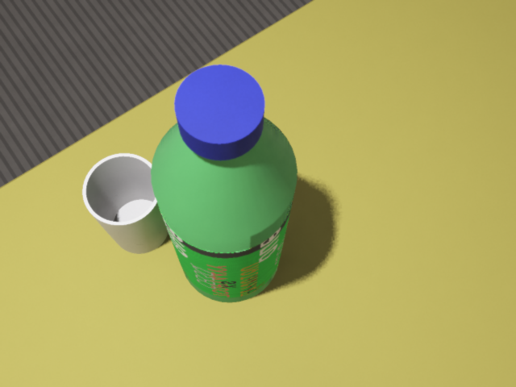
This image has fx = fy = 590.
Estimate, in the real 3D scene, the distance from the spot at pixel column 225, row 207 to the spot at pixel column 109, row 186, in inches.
5.4 inches
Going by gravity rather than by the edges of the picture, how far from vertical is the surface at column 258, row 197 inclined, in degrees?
26°
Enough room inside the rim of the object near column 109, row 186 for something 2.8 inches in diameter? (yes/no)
no
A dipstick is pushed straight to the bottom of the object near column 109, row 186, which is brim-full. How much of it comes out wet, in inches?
2.3 inches
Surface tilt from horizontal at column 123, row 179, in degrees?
88°
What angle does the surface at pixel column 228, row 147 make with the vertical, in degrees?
1°
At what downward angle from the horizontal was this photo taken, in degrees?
68°
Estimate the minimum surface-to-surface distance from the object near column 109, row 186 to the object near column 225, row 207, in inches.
0.3 inches
